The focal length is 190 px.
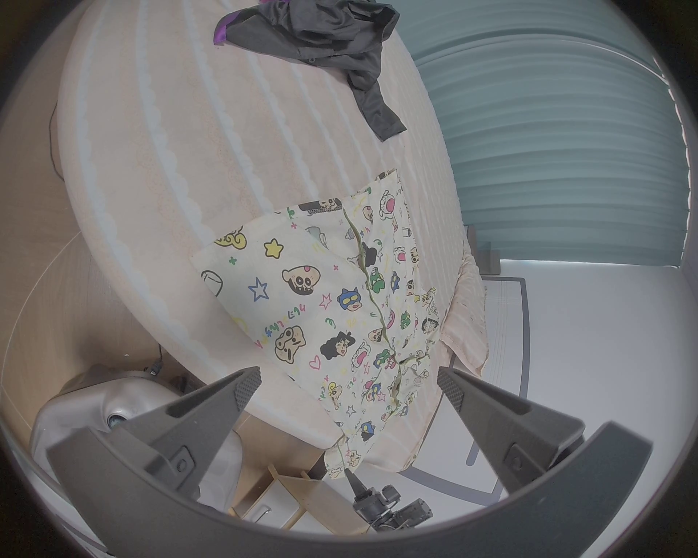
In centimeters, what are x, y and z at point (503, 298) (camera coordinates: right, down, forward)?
(110.6, 13.7, 109.8)

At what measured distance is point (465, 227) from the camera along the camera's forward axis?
1.521 m

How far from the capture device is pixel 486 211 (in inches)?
51.25

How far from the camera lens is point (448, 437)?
634mm

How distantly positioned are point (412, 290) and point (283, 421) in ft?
1.311

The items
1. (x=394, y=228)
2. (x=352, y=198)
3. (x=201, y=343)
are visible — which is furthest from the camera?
(x=394, y=228)

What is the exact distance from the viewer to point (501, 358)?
0.814 m

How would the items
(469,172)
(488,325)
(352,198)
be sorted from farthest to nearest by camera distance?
(469,172) > (488,325) > (352,198)

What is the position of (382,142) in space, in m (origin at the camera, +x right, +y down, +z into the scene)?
(0.083, -0.321, 0.380)

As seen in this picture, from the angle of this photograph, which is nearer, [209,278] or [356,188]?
[209,278]

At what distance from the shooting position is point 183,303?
0.139 meters

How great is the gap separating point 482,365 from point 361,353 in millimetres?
908

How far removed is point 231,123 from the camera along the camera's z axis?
0.152 meters

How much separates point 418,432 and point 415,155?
1.091 metres

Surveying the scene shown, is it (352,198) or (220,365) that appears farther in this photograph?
(352,198)

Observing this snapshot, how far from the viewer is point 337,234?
0.275 metres

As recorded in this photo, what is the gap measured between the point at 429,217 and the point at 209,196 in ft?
2.047

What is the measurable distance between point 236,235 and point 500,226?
1903 mm

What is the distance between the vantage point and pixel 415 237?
0.505 metres

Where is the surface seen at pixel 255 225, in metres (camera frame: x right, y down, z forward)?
(-0.099, -0.058, 0.186)

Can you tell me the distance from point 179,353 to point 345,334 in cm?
22.5

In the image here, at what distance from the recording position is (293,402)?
23.0 centimetres

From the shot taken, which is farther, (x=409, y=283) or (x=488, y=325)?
(x=488, y=325)
